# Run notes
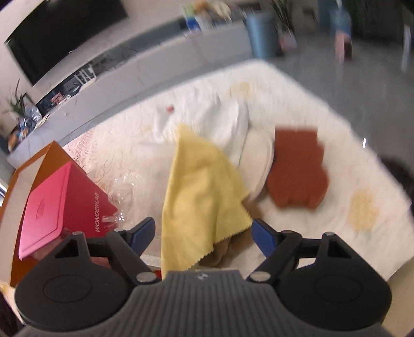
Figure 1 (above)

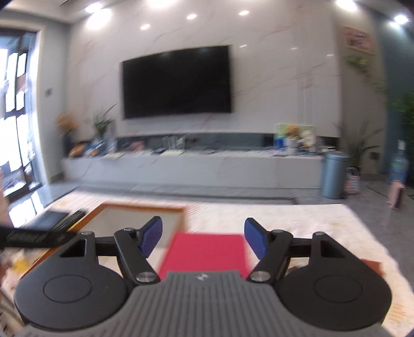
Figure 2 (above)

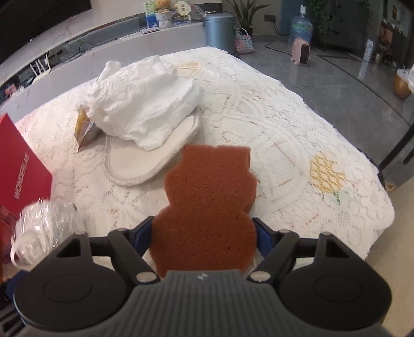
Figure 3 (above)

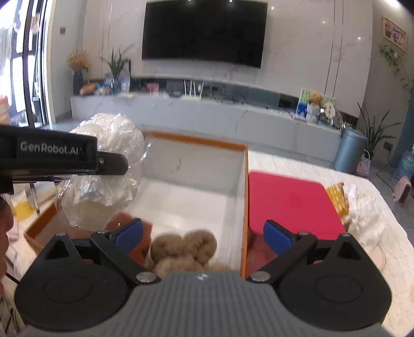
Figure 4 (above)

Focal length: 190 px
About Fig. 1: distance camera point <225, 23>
125.1 cm.
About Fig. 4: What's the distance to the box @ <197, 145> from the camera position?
34.4 cm.
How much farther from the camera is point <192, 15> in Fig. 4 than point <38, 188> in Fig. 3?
114.7 cm.
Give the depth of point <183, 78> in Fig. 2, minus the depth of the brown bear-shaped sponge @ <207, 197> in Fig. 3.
155.4 cm.
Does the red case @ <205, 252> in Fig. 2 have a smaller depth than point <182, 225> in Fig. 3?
No.
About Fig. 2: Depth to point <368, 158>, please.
163.5 cm.
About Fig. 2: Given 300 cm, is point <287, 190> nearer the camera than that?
Yes.
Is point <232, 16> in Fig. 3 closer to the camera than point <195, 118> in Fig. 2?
Yes.
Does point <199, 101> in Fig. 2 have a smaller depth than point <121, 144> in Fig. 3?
No.
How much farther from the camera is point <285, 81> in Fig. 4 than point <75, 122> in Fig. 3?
126.6 cm.
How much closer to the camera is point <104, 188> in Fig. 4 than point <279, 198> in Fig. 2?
136.4 cm.
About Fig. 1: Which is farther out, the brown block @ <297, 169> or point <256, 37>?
Point <256, 37>.
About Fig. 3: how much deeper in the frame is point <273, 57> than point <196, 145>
125.8 cm.
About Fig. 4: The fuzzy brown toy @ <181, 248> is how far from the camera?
21.5 cm.
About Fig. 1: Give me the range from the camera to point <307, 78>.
101.4 cm.
